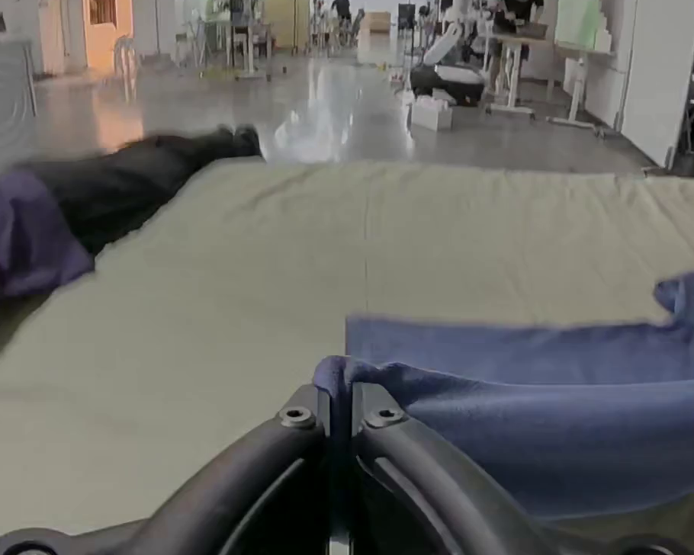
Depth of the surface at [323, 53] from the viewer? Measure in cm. 617 centimetres
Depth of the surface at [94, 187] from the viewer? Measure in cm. 67 centimetres
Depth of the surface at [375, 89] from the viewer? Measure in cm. 439 centimetres
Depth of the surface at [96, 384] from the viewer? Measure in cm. 44 centimetres
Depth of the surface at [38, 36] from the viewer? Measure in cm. 492 centimetres
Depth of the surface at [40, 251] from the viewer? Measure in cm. 53 centimetres
